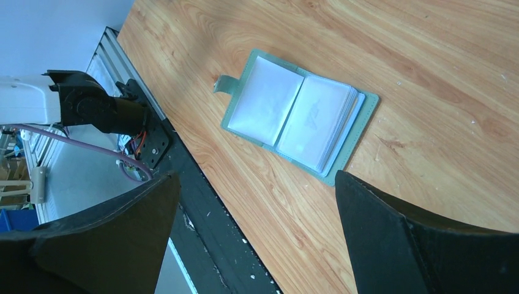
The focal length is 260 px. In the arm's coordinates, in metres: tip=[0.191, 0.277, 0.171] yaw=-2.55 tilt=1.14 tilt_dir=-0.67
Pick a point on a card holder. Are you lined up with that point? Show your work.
Card holder: at (229, 85)
Going straight down, the gripper lands at: (337, 182)
Offset right in the image ≈ -0.111 m
Offset up in the image ≈ 0.120 m
Image right, in the arm's axes = (cos(yaw), sin(yaw)) = (cos(-2.55), sin(-2.55)) = (-0.830, -0.558)
Image up, in the arm's axes = (-sin(yaw), cos(yaw)) = (0.558, -0.830)
Move = offset right × image right + offset up × image up = -0.111 × (-0.830, -0.558) + 0.120 × (0.558, -0.830) = (0.159, -0.038) m
Goal = tip + move = (0.191, 0.277) + (0.159, -0.038) = (0.350, 0.239) m
Distance to move = √(0.159² + (-0.038)²) = 0.163 m
Lined up (within 0.02 m)? 0.163 ≥ 0.02, so no
